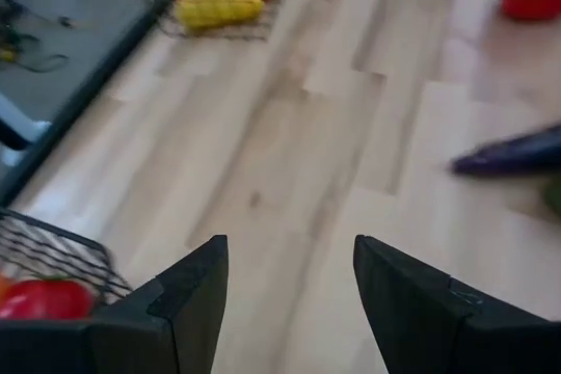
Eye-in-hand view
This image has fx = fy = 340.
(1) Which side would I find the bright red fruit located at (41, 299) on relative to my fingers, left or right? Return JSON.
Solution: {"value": "left"}
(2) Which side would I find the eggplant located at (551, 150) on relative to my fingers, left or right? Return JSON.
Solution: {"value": "right"}
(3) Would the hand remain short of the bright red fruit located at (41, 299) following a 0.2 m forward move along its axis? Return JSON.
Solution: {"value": false}
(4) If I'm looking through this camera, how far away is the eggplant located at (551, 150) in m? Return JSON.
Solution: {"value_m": 0.279}
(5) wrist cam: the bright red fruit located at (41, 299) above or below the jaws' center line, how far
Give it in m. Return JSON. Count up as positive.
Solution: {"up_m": -0.109}
